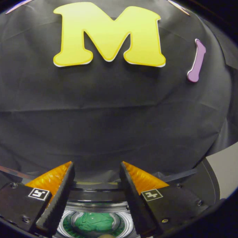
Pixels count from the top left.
**Question:** Report the depth value at the black cloth wall located at [89, 126].
**Answer:** About 0.430 metres.

**Question:** Report the depth value at the spot at pixel [28, 80].
**Answer:** About 0.264 metres.

**Question:** Report the depth value at the spot at pixel [113, 38].
**Answer:** About 0.251 metres.

